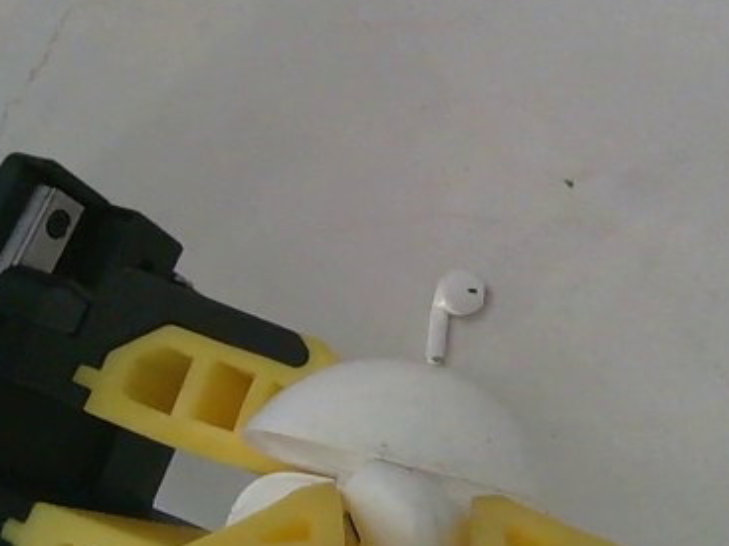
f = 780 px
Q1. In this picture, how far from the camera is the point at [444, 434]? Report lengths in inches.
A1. 4.1 inches

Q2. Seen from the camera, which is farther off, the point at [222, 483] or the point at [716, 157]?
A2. the point at [222, 483]

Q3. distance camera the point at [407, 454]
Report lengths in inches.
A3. 4.1 inches

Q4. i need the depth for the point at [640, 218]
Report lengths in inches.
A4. 9.7 inches

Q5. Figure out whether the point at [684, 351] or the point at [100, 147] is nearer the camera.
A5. the point at [684, 351]

